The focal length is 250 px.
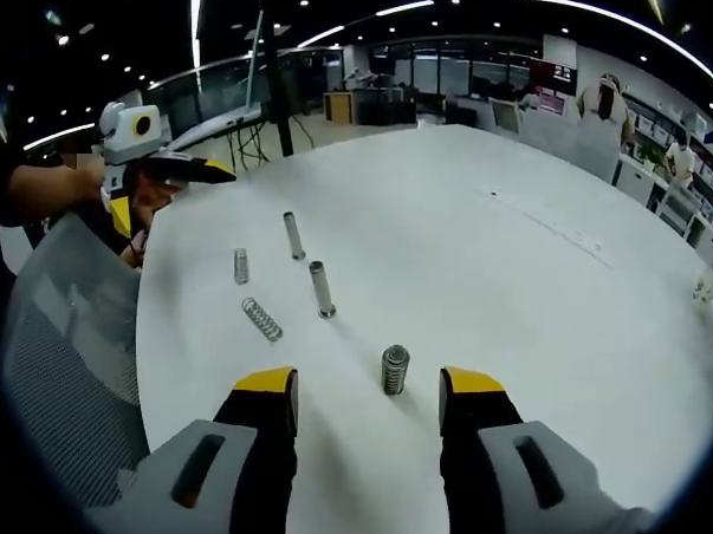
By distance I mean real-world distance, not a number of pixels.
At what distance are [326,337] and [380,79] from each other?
17.435ft

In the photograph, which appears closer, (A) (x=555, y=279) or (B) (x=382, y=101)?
(A) (x=555, y=279)

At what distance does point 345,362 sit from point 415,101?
5.645m

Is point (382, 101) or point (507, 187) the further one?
point (382, 101)

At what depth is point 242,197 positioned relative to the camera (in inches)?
17.48

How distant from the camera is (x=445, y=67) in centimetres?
376.1

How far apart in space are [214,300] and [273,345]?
101mm

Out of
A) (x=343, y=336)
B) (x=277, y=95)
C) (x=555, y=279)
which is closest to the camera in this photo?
(x=343, y=336)

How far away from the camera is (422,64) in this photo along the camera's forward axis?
13.202 ft

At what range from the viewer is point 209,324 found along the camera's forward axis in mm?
220

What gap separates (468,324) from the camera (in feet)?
0.665

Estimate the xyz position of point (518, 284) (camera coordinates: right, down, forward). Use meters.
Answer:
(0.176, 0.019, 0.230)

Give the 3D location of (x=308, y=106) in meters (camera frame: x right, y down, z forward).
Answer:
(-1.097, -3.568, 4.685)

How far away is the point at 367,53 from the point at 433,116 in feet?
7.563

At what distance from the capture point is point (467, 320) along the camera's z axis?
0.206m

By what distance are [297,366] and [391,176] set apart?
0.390m

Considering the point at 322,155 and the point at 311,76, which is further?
the point at 311,76

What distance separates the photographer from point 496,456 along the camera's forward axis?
0.042 metres

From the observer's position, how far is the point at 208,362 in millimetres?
187

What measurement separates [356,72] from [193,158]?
5572 mm

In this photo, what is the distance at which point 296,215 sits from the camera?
1.211 ft

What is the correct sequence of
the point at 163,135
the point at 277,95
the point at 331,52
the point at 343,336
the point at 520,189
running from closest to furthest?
the point at 343,336, the point at 520,189, the point at 277,95, the point at 163,135, the point at 331,52

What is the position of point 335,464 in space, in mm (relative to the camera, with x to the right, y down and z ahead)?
(-15, 131, 126)
